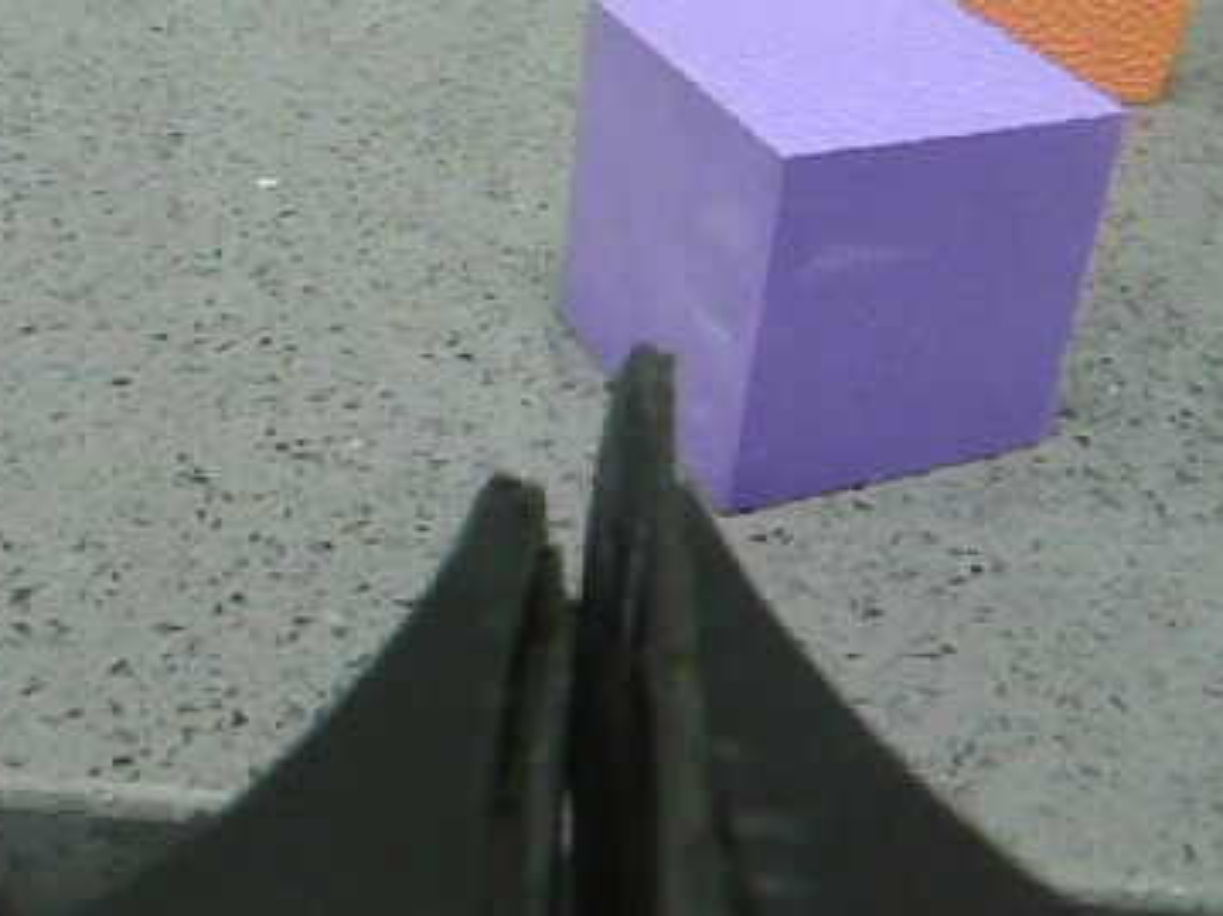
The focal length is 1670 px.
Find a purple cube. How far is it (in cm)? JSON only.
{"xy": [843, 188], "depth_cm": 22.3}
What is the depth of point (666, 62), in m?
0.242
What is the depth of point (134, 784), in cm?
18.9
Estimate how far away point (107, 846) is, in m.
0.187
